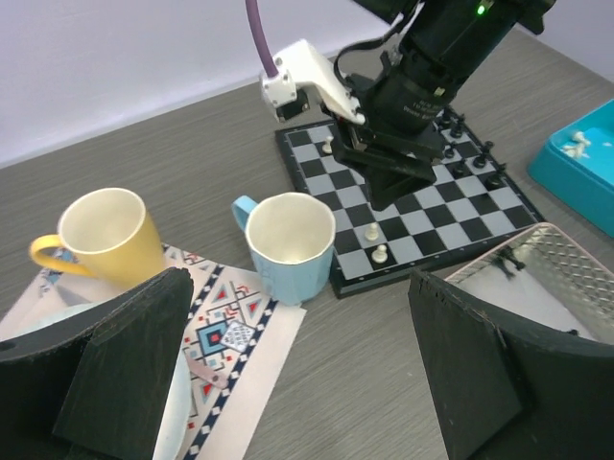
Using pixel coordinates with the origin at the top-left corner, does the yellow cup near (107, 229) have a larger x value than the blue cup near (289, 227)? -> no
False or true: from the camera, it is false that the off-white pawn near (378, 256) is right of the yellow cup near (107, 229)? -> false
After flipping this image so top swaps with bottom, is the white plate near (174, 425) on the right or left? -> left
